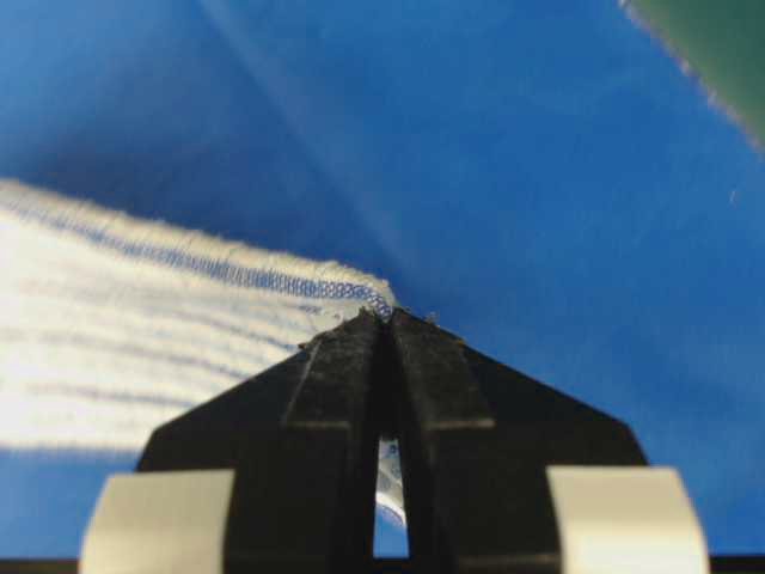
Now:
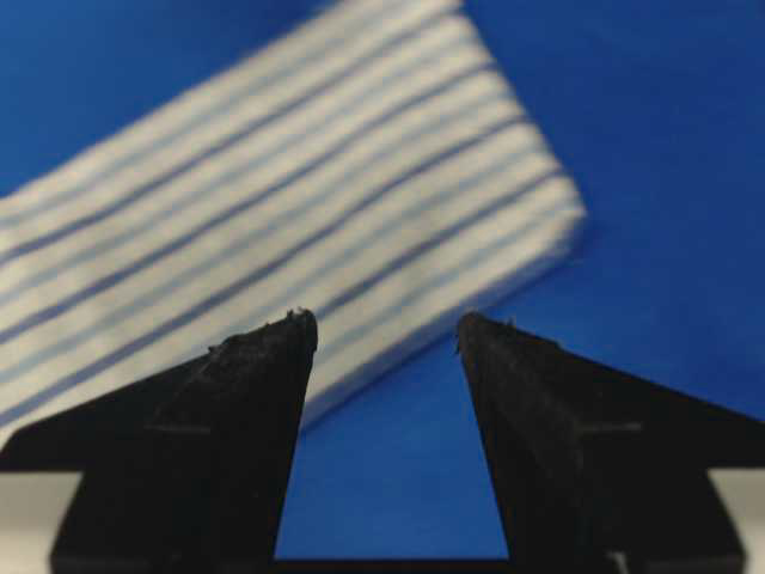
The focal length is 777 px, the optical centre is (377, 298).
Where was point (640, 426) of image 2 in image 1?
on the gripper
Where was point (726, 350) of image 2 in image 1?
[663, 364]
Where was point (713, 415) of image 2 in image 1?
on the gripper
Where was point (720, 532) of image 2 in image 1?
on the gripper
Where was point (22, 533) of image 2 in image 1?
on the gripper
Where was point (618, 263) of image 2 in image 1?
[563, 296]
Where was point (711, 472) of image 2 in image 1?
on the gripper
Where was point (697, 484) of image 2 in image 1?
on the gripper
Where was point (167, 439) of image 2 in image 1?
on the gripper
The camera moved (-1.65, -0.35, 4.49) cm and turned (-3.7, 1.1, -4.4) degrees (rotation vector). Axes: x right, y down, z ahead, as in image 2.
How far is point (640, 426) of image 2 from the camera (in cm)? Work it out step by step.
Match in image 1: it moves with the camera, so can't triangulate
Estimated depth ≈ 9.0 cm
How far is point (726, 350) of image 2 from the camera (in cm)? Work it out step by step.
Match in image 1: (663, 364)
Lens distortion: small
With the camera's turn undone = (663, 364) rotated by (3.7, -1.1, 4.4) degrees = (641, 334)
Shift in x = 641 − 726 = -85 px
Pixels from centre = 641 − 377 = 264 px
Depth = (focal length × move right − pixels from centre × move ahead) ÷ shift = (777 × (-1.65) − 264 × 4.49) ÷ (-85) = (-1282.05 − 1185.36) ÷ (-85) = -2467.41 ÷ (-85) = 29.0 cm
